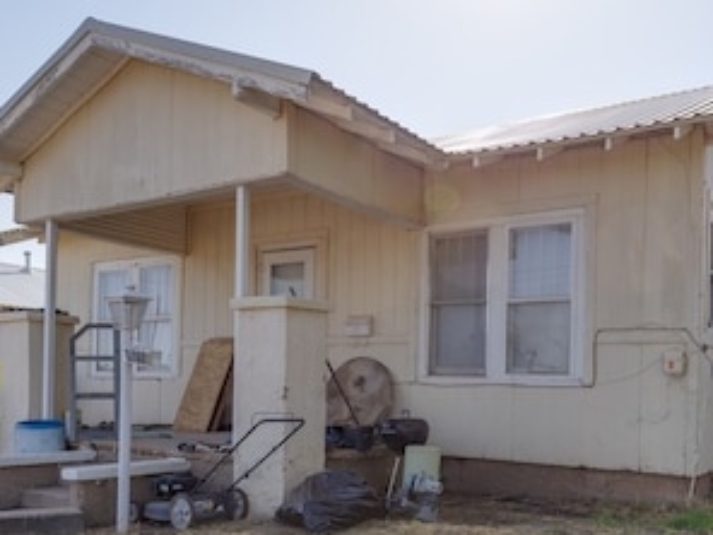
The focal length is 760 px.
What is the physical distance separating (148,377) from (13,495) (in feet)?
11.9

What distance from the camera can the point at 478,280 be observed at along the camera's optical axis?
7686 mm

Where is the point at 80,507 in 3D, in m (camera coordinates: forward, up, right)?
(6.15, -1.87, -2.09)

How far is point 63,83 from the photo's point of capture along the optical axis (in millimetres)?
7918

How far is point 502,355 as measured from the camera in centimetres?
734

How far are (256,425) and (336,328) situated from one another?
270 cm

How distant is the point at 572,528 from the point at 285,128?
154 inches

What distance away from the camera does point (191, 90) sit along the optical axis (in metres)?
7.20

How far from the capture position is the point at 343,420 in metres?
8.13

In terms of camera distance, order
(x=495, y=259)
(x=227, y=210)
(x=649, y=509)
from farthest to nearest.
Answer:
(x=227, y=210) → (x=495, y=259) → (x=649, y=509)

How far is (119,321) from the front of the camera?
6.10 meters

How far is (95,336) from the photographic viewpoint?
1103 cm

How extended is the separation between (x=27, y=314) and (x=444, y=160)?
4385mm

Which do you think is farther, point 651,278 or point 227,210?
point 227,210

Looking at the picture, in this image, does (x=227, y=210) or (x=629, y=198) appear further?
(x=227, y=210)

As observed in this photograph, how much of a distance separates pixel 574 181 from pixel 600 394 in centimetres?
202

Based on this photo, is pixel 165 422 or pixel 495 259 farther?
pixel 165 422

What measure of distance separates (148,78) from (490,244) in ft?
11.6

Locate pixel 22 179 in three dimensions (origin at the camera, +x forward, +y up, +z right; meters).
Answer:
(8.81, 0.88, -3.42)

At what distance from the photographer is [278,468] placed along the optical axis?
19.8 feet

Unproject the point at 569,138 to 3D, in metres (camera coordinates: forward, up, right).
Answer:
(6.56, 1.13, 1.88)

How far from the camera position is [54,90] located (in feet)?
26.1

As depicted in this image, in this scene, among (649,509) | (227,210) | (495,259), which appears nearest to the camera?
(649,509)
